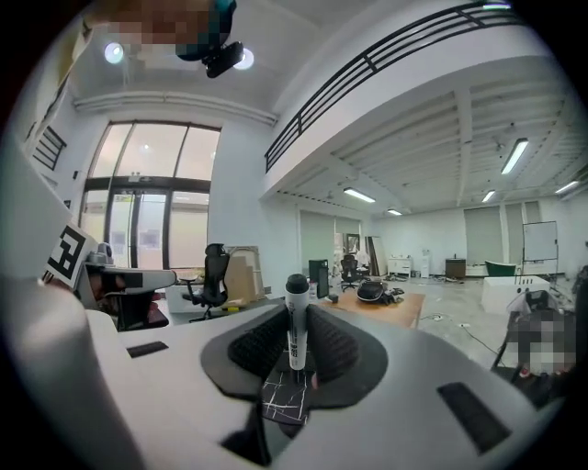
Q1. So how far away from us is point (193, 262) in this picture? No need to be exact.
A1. 287 cm

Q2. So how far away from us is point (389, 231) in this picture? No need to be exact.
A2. 557 cm

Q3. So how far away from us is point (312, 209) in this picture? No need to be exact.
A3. 453 cm

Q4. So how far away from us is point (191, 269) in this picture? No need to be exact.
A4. 282 cm

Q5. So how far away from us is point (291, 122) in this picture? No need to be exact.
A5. 243 cm

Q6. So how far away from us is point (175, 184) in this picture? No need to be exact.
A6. 264 cm

